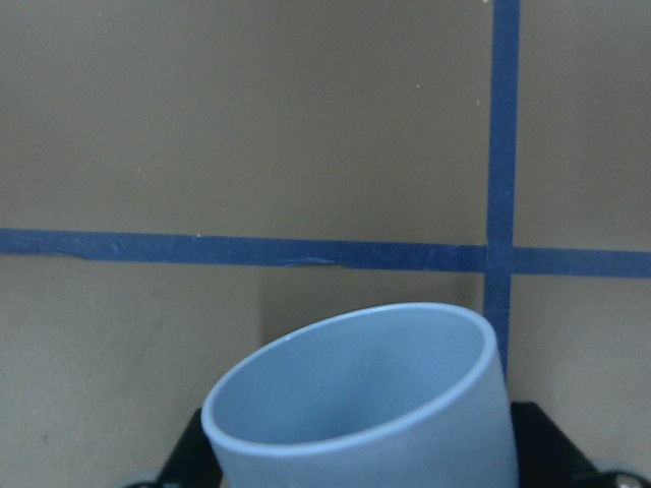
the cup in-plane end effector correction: 0.5 centimeters to the right, 0.8 centimeters up
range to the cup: 15.5 centimeters
